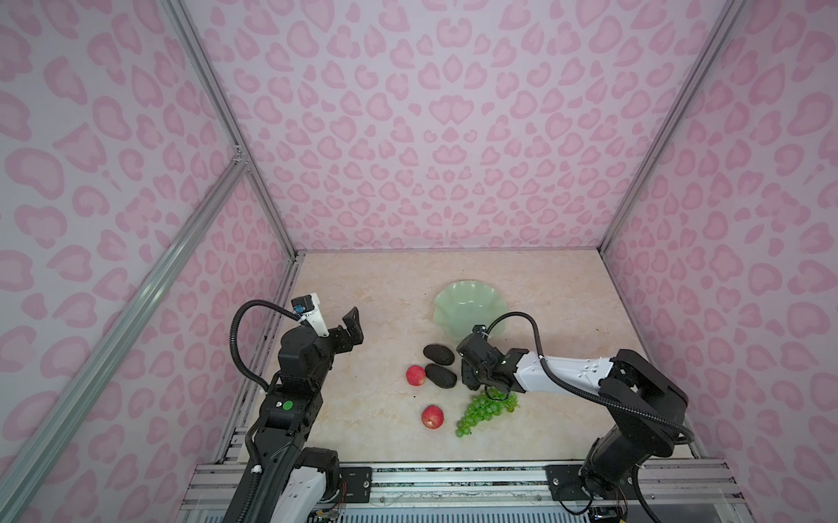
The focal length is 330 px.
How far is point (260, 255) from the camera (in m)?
1.077
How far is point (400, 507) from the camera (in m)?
0.723
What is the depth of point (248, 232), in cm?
101.1
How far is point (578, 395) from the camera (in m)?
0.462
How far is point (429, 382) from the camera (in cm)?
90.1
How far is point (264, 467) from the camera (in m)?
0.464
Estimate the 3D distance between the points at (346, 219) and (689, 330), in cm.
109.4
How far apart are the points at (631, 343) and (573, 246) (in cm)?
42.7
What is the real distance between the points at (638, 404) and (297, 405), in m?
0.509
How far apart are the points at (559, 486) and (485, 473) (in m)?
0.166
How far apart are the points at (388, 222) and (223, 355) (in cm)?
64.9
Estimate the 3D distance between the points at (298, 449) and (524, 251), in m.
0.992
